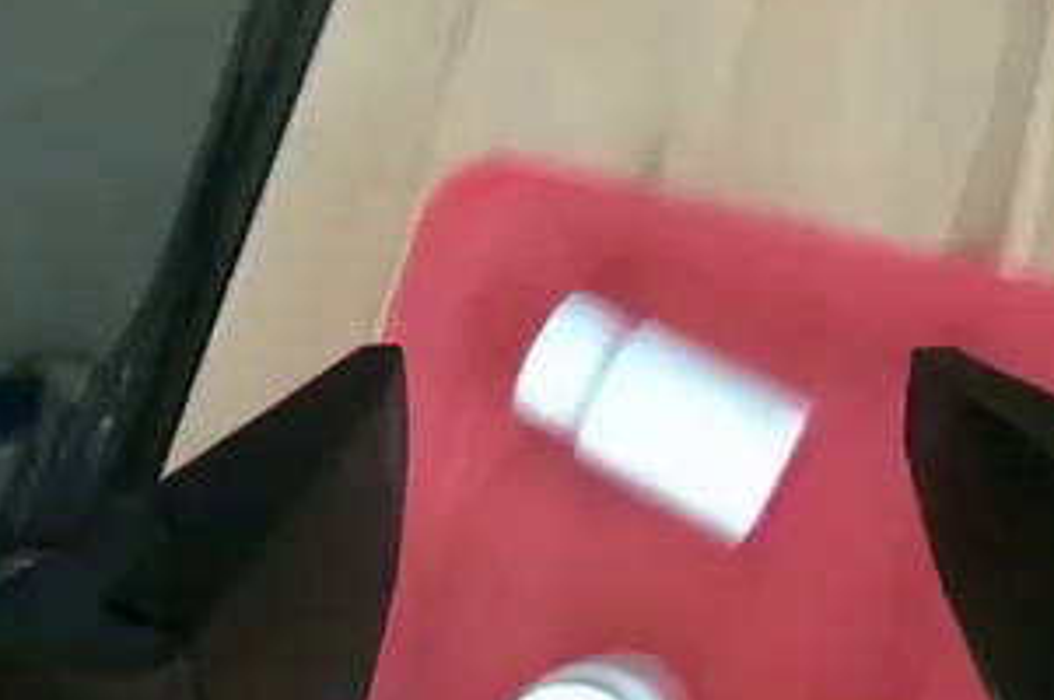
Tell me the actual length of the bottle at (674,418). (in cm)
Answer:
7.1 cm
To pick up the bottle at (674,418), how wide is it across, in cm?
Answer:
3.9 cm
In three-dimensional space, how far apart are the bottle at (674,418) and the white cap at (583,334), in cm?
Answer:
3.2 cm
